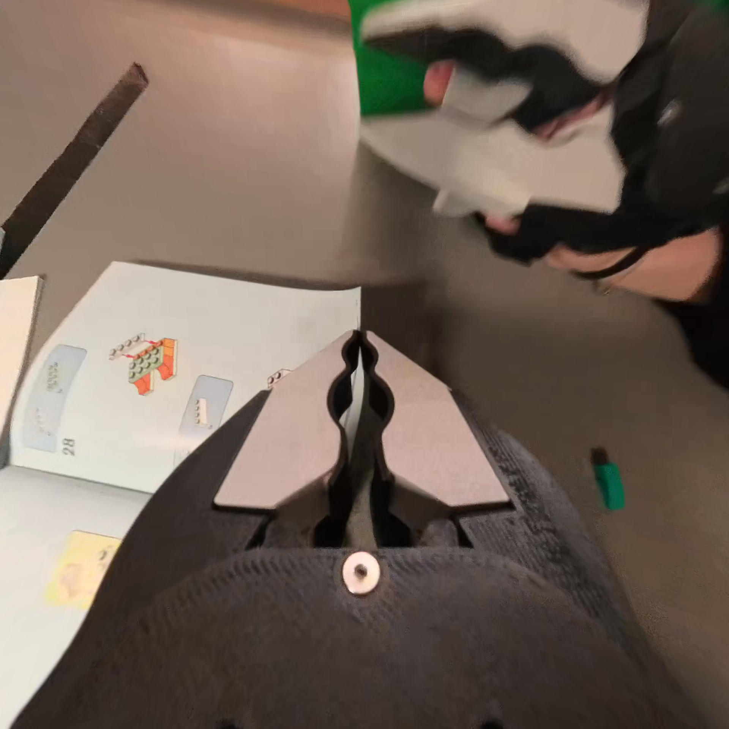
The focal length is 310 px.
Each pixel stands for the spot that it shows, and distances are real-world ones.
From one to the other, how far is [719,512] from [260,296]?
298 millimetres

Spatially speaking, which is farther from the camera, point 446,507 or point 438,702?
point 446,507

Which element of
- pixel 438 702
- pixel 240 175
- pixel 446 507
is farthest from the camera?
pixel 240 175

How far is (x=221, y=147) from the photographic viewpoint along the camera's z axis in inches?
9.46

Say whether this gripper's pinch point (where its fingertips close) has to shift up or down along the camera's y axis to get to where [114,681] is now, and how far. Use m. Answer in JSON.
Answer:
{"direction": "down", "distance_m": 0.056}

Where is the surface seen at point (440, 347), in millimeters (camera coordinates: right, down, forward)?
(49, -11, 196)

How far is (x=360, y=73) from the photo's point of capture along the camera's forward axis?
0.702 feet

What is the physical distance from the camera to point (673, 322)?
0.694 ft

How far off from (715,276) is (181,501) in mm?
284

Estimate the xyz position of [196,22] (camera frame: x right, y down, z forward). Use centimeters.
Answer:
(-15.8, -32.2, 28.8)

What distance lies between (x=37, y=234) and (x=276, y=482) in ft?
0.883

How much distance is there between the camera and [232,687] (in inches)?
1.54

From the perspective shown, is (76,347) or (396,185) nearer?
(76,347)

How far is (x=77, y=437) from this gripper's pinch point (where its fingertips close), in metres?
0.157

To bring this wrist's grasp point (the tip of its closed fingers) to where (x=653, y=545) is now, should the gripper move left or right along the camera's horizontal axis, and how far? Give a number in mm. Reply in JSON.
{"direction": "right", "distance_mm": 156}

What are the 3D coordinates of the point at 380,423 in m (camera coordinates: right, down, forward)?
(0.009, 0.035, 0.179)

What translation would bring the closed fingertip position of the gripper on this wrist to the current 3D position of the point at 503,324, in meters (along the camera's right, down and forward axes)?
(0.093, -0.011, 0.052)

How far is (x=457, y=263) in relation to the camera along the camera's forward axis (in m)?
0.218

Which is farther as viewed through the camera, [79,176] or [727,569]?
[79,176]

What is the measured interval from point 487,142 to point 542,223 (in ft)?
0.127

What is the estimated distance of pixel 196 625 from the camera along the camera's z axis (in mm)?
44

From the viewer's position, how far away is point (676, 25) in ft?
0.371

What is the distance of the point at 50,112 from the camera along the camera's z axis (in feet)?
0.794

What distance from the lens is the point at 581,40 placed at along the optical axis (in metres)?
0.106

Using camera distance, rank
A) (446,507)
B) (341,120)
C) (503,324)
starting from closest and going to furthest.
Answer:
1. (446,507)
2. (503,324)
3. (341,120)

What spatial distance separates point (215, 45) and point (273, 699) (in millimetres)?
430

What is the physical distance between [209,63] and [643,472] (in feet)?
1.494
